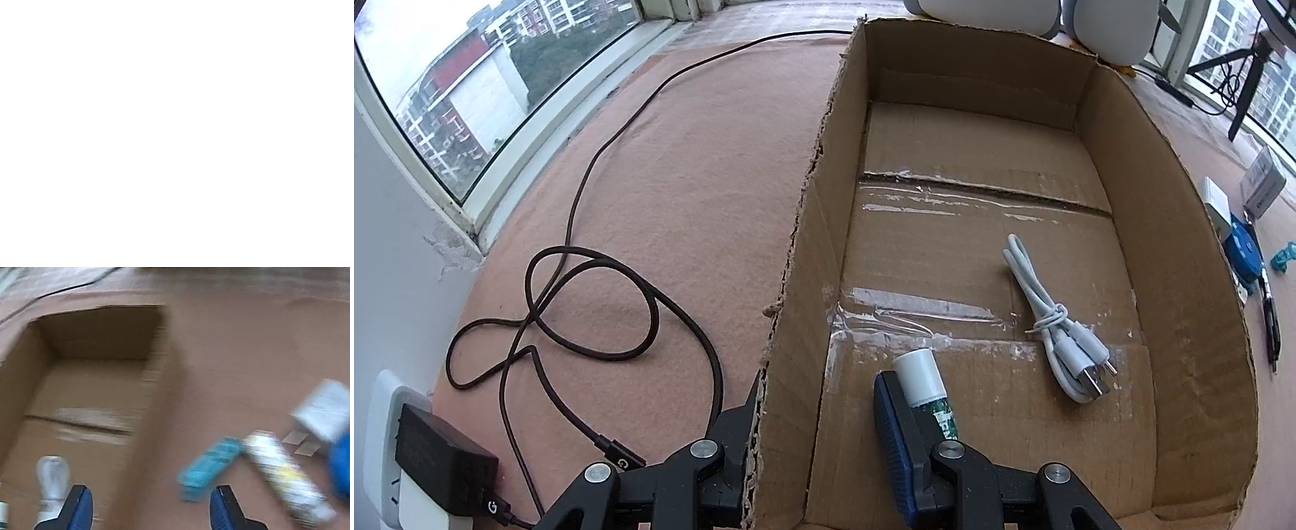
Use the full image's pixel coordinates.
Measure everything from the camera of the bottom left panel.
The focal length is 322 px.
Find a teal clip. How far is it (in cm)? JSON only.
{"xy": [209, 468], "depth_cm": 21.6}
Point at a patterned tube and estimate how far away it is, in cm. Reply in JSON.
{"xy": [289, 487], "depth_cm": 19.9}
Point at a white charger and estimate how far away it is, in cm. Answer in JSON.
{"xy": [328, 408], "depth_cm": 20.6}
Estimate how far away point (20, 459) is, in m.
0.30
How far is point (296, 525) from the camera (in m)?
0.19
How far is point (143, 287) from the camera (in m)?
0.39
